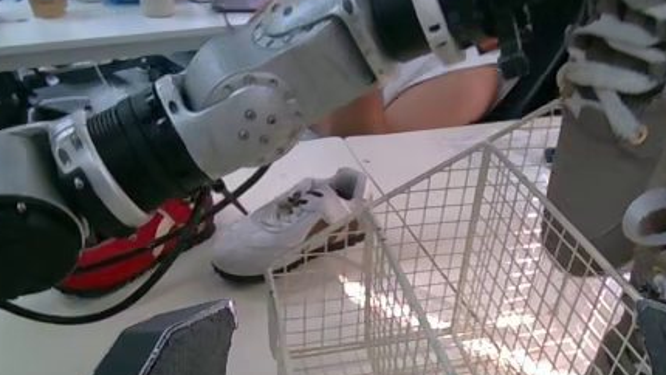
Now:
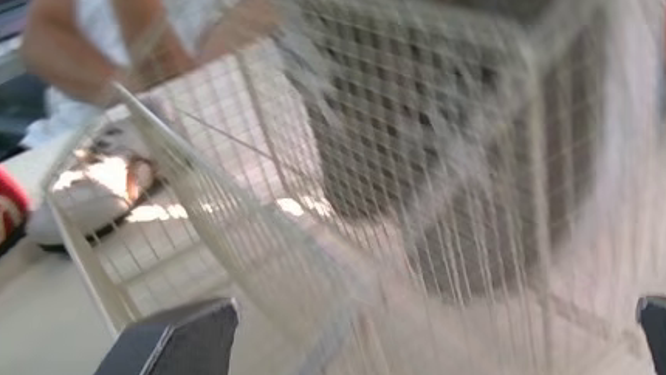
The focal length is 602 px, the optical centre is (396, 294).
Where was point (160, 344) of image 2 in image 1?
on the gripper
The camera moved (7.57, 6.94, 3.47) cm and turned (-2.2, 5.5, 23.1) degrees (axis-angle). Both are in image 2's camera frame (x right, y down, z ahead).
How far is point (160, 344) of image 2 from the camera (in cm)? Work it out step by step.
In image 1: it moves with the camera, so can't triangulate
Depth ≈ 7.4 cm
